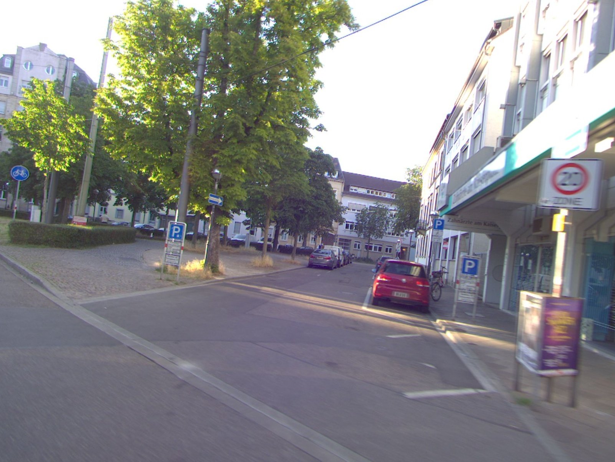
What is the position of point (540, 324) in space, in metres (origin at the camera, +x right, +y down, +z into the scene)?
(2.66, 1.03, 4.21)

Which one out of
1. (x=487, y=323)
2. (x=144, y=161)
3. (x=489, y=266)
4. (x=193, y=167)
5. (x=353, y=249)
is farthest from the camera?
(x=353, y=249)

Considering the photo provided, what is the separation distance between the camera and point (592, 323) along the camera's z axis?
8666 millimetres

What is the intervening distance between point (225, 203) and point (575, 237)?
1091 centimetres

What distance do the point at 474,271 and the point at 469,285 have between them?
394mm

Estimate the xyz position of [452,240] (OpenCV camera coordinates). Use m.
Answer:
(10.00, 0.59, 25.68)

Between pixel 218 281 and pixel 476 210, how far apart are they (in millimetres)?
9689

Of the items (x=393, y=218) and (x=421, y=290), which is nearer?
(x=421, y=290)

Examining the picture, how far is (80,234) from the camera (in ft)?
57.0

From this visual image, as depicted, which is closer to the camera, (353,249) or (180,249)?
(180,249)

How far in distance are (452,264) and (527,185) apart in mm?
16264

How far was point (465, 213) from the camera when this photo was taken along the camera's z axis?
14039mm

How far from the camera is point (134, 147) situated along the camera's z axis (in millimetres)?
15642

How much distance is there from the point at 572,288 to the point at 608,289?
0.79 metres

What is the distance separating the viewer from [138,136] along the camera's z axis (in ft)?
44.2

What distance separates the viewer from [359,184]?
7235cm

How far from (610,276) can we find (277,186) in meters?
18.2

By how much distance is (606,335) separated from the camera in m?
8.87

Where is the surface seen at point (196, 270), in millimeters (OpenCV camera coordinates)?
(-3871, 1339, 13409)

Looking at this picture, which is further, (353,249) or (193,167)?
(353,249)

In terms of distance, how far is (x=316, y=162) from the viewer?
28.3 m

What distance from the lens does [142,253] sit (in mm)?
19576

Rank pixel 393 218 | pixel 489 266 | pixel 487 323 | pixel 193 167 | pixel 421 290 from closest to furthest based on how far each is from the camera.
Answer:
1. pixel 487 323
2. pixel 421 290
3. pixel 193 167
4. pixel 489 266
5. pixel 393 218
